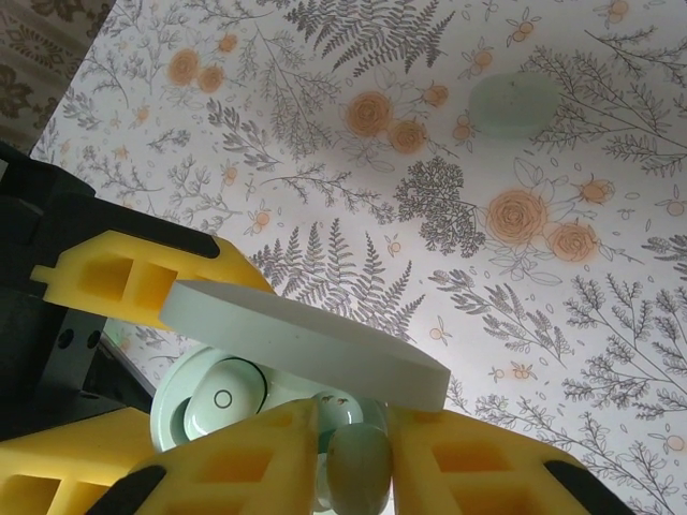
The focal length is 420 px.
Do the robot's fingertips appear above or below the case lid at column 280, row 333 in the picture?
below
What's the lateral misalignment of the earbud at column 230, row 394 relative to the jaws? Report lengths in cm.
2.7 centimetres to the left
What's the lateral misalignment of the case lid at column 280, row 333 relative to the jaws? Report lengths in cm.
1.2 centimetres to the left
